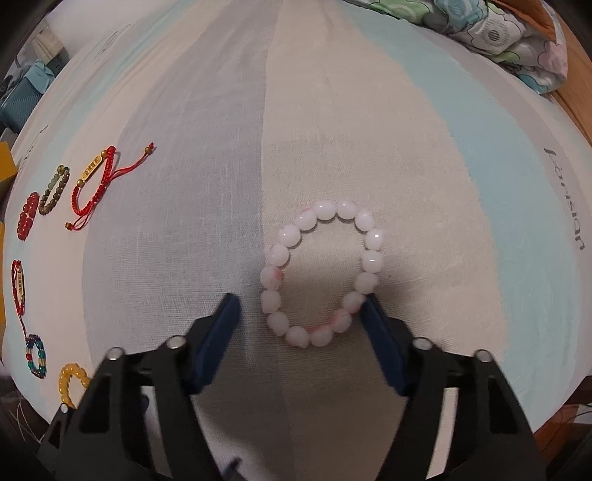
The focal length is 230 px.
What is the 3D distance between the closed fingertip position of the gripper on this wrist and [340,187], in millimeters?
71

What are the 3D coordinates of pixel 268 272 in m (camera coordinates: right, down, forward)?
(-0.017, 0.016, 0.115)

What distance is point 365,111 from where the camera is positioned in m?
0.153

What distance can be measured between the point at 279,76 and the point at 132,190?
16.1cm

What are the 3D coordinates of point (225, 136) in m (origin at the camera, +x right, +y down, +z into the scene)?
(-0.055, -0.075, 0.145)

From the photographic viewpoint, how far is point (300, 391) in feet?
0.324

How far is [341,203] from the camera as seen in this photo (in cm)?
12.6

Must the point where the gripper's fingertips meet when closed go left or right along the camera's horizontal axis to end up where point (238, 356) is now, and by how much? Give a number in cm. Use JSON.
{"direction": "left", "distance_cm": 3.4}

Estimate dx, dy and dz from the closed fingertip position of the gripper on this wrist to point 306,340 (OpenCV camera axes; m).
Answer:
(0.001, 0.012, -0.023)

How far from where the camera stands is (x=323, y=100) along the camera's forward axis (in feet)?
0.515

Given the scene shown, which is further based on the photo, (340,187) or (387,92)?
(387,92)

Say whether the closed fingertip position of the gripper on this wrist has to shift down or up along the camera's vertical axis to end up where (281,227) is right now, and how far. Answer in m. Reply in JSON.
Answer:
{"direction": "up", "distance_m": 0.044}

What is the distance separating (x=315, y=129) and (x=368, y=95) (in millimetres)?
69

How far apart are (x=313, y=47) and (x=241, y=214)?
0.235 meters

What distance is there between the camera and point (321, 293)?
0.371 feet

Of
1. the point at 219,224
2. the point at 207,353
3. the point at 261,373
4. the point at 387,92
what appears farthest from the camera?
the point at 387,92

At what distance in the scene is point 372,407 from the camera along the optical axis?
0.094 m

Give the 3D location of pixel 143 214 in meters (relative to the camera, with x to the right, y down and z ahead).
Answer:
(-0.108, -0.018, 0.126)

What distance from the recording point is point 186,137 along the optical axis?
146mm

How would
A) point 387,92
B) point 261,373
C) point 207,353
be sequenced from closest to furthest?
point 207,353
point 261,373
point 387,92

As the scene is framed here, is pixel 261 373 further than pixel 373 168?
No

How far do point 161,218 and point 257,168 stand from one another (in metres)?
0.070

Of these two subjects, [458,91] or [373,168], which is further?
[458,91]

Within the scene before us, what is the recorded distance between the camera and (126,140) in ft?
0.491

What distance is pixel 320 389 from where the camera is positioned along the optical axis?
3.90 inches

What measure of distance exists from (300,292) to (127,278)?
0.369 feet

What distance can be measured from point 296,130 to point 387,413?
18.7 centimetres
